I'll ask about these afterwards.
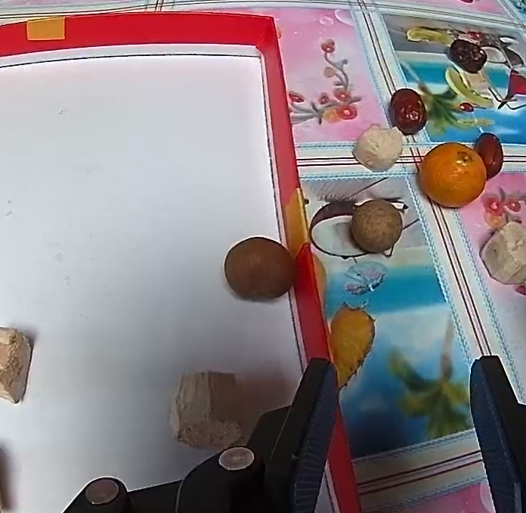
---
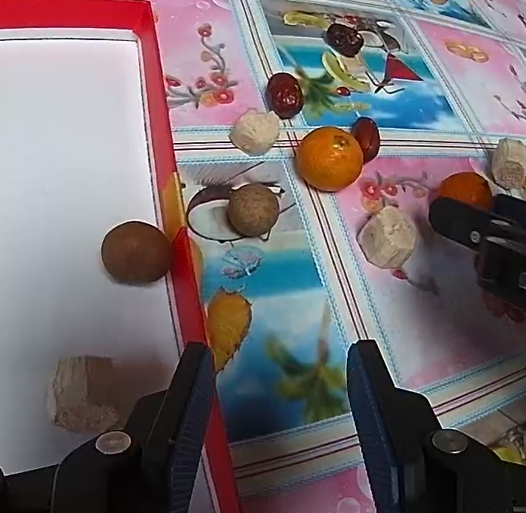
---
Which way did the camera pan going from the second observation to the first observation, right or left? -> Left.
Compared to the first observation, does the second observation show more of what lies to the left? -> No.
